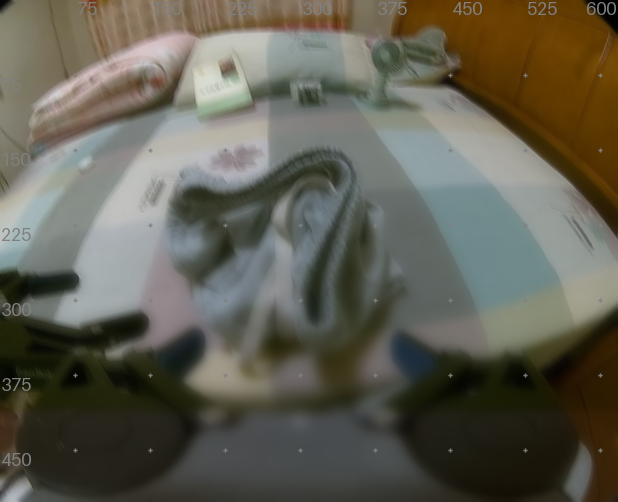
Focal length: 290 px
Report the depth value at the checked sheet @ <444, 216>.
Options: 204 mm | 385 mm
385 mm
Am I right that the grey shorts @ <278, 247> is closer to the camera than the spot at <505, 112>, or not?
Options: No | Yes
Yes
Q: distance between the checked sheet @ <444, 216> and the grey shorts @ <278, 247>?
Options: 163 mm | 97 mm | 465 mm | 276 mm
276 mm
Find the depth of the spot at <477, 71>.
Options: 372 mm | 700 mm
700 mm
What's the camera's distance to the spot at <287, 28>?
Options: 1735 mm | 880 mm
1735 mm
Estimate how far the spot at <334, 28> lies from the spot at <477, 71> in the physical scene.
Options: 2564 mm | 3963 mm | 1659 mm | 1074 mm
1659 mm
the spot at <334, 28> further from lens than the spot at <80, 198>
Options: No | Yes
Yes
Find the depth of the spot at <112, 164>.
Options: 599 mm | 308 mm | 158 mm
599 mm
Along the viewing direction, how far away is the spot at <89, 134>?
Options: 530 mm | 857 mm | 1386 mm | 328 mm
857 mm
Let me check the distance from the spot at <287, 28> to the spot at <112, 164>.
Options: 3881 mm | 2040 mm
2040 mm
